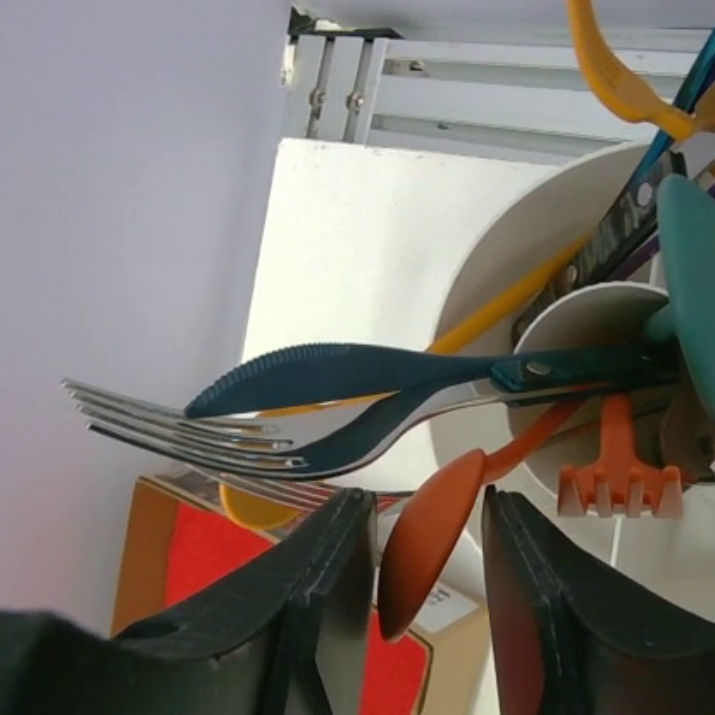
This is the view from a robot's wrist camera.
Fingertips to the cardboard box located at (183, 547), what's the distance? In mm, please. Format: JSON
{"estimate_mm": 307}
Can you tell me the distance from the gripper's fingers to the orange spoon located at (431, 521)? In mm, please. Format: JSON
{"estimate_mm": 26}
